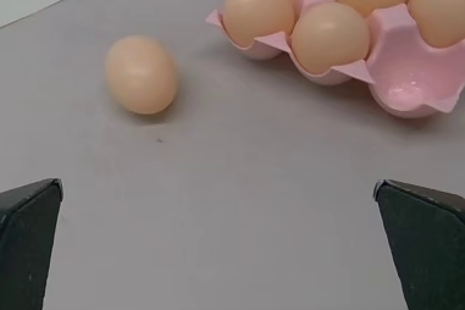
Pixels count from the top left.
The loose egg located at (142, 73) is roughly 1.5 inches across.
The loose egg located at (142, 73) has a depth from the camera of 9.8 inches.
